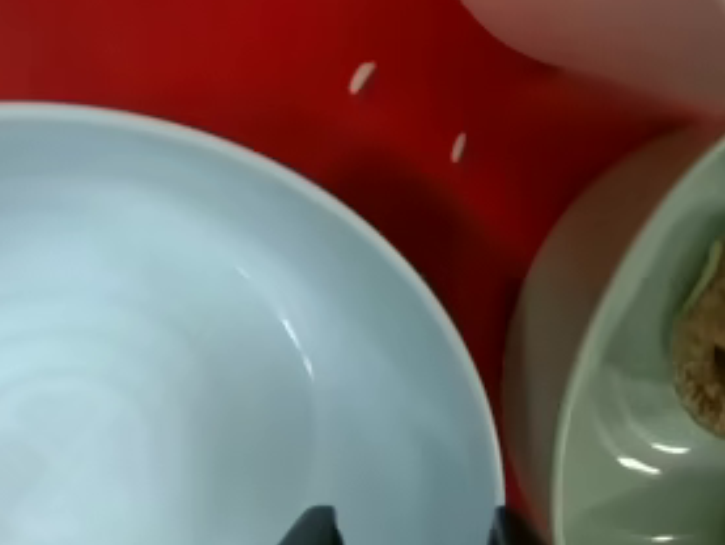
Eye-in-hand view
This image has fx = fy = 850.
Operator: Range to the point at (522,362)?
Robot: ~14.9 cm.
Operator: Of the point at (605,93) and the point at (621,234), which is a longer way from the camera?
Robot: The point at (605,93).
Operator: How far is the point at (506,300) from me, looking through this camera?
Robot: ~16.4 cm.
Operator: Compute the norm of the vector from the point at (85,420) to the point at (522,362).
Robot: ~7.4 cm.
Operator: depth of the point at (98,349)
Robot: ~14.0 cm.
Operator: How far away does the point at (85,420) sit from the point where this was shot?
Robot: ~14.4 cm.
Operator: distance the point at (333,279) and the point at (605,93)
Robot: ~6.9 cm.
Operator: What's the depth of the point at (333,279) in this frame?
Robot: ~13.2 cm.
